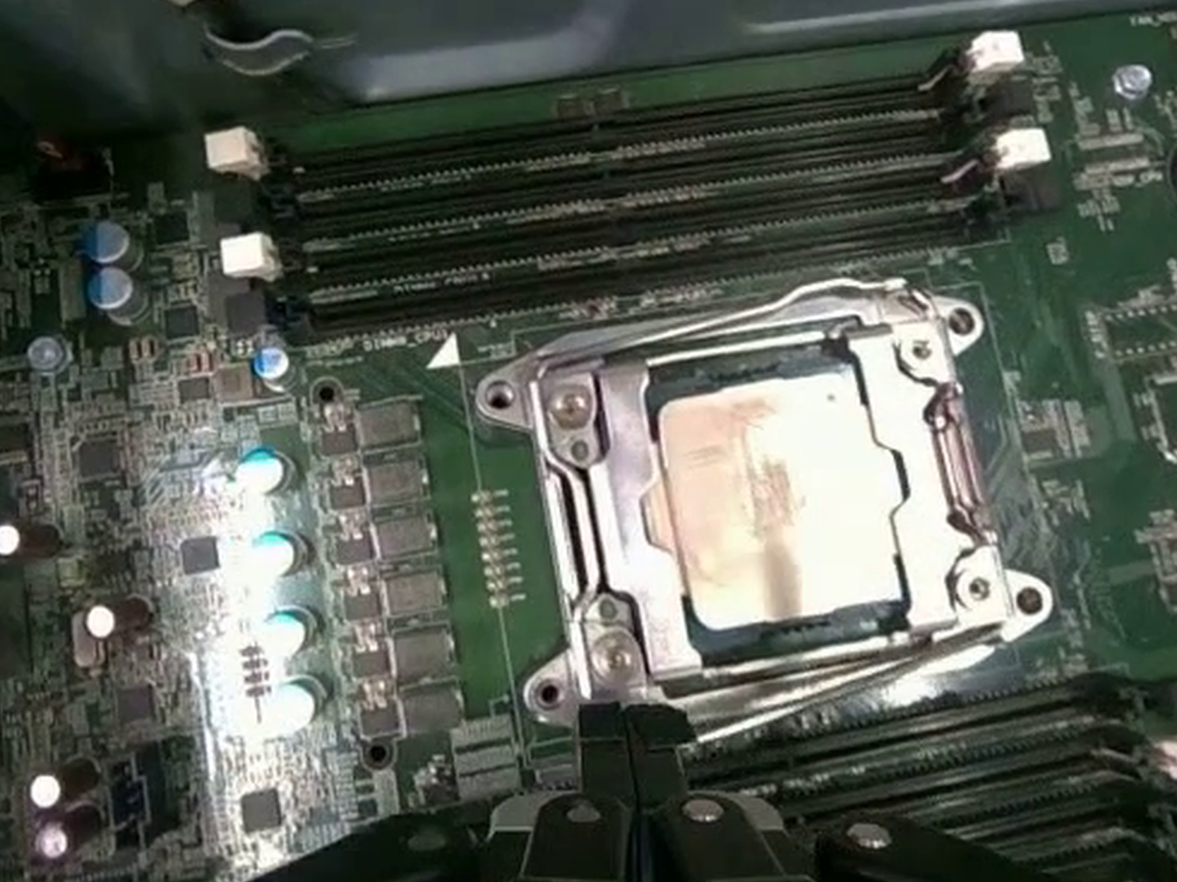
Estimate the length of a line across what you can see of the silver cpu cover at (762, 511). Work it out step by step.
Real span: about 8.3 cm
Endpoints: (552, 556), (975, 466)
Span in pixels = sqrt((975 - 552)^2 + (556 - 466)^2) = 432 px
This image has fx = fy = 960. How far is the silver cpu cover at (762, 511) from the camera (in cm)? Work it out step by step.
Distance = focal length * real span / span in pixels = 960 * 8.3 / 432 = 18.4 cm
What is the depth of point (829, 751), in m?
0.175
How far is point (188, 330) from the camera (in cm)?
18.0
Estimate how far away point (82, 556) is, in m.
0.172
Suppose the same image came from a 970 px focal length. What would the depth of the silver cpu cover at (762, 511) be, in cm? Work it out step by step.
Distance = focal length * real span / span in pixels = 970 * 8.3 / 432 = 18.6 cm
